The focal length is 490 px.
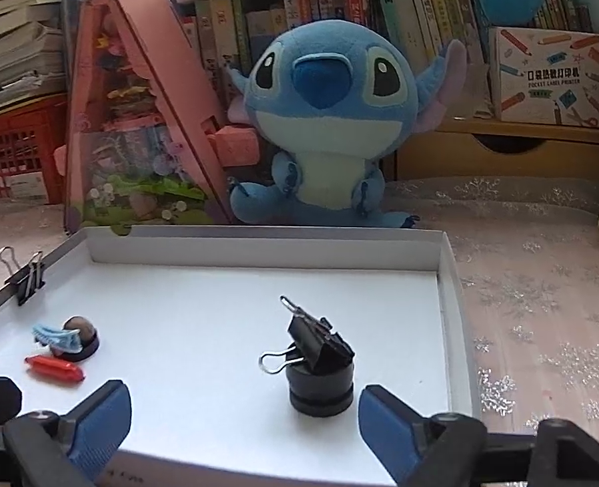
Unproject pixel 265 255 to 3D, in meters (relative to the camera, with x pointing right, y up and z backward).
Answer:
(-0.026, -0.009, -0.384)

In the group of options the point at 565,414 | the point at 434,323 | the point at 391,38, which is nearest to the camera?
the point at 565,414

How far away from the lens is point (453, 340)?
0.27 meters

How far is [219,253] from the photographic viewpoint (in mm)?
390

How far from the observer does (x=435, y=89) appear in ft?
1.41

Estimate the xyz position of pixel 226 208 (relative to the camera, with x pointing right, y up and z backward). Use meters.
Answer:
(-0.066, 0.032, -0.446)

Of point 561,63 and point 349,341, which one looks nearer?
point 349,341

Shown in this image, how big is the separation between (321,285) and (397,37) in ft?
0.99

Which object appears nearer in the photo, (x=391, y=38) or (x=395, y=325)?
(x=395, y=325)

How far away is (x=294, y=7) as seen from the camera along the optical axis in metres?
0.50

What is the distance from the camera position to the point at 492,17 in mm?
450

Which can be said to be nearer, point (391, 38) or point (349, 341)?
point (349, 341)

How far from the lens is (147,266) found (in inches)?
15.78

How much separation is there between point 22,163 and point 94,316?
34.8 cm

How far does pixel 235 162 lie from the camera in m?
0.45

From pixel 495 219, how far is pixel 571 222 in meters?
0.08

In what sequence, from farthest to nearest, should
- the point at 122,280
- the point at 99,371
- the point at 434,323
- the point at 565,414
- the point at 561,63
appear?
the point at 561,63
the point at 122,280
the point at 434,323
the point at 99,371
the point at 565,414

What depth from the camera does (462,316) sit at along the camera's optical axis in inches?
10.41

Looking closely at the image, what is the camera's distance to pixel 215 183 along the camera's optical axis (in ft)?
1.45

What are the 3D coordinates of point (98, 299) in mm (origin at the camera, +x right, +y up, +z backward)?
(-152, -42, -354)

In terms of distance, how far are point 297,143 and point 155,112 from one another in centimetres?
13.9

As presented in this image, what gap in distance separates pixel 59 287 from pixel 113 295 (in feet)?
0.17

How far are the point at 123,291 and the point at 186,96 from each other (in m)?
0.19
